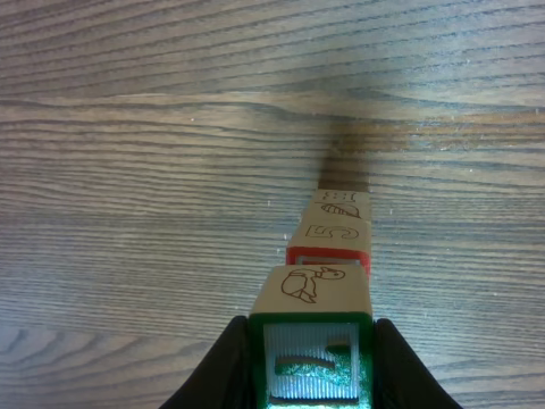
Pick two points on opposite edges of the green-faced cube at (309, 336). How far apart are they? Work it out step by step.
Actual size ~ 2.8 cm
Opposite edges: (251, 336), (371, 336)
Size in the image = 371 - 251 = 120 px
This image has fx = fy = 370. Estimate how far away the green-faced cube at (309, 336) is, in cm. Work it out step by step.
Distance = focal length * actual size / size in the image = 370 * 2.8 / 120 = 8.6 cm
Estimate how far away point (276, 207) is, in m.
0.22
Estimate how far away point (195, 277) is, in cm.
23.9
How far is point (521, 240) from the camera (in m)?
0.21
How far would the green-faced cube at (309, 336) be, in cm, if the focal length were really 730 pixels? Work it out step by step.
Distance = focal length * actual size / size in the image = 730 * 2.8 / 120 = 17.0 cm
